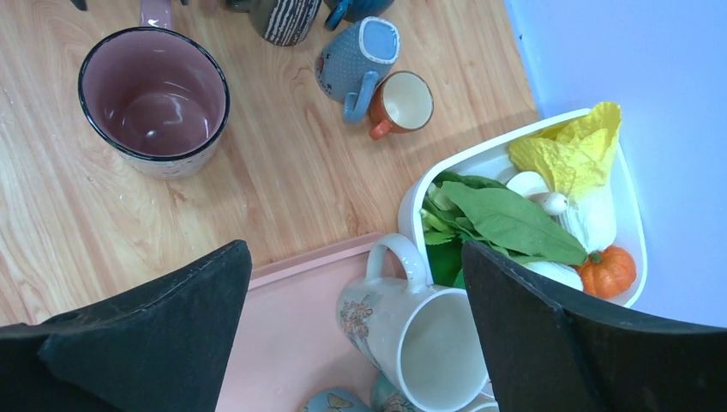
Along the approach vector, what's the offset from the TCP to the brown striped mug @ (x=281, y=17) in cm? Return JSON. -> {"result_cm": 27.2}
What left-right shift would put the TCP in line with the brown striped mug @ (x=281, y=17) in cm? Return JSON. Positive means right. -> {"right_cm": -6.9}
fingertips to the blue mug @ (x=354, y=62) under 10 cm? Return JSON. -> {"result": false}
